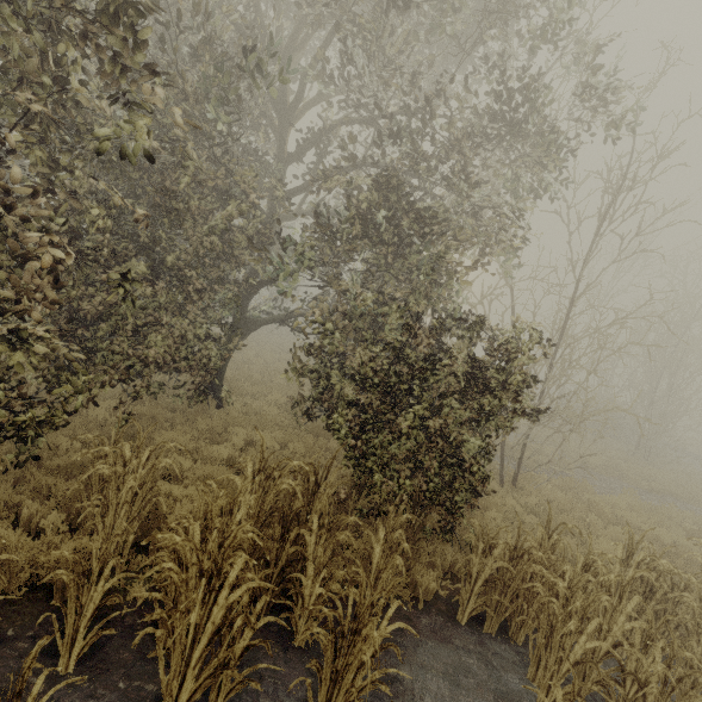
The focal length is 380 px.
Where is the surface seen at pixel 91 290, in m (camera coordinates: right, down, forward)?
(-4.23, -0.99, 6.22)

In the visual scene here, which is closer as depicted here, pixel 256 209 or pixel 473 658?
pixel 473 658

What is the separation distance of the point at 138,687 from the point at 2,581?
1561mm

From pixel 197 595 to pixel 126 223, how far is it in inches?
233

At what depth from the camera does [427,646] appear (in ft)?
16.3

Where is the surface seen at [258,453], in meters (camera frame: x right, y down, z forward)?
(-2.04, 2.24, 8.38)

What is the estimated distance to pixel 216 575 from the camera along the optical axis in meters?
3.19

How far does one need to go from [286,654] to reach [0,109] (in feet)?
21.1

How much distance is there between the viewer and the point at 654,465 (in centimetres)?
2179

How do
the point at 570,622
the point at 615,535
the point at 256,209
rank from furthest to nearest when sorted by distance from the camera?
1. the point at 615,535
2. the point at 256,209
3. the point at 570,622

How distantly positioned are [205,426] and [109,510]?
12.6 ft

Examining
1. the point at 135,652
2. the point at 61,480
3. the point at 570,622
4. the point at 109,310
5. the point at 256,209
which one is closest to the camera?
the point at 135,652

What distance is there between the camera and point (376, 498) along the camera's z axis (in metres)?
6.02

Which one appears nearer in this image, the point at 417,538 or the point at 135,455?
the point at 135,455

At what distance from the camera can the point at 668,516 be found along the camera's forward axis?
1243cm

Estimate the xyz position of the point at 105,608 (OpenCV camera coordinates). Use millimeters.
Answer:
(-2690, 2816, 4220)

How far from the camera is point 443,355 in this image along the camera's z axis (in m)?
7.58

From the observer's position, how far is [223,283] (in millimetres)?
9846

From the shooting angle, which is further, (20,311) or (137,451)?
(137,451)

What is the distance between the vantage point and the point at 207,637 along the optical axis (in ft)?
10.7

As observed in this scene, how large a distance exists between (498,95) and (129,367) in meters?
8.26

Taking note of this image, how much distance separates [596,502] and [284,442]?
8660 millimetres

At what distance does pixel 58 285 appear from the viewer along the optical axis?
13.1 ft
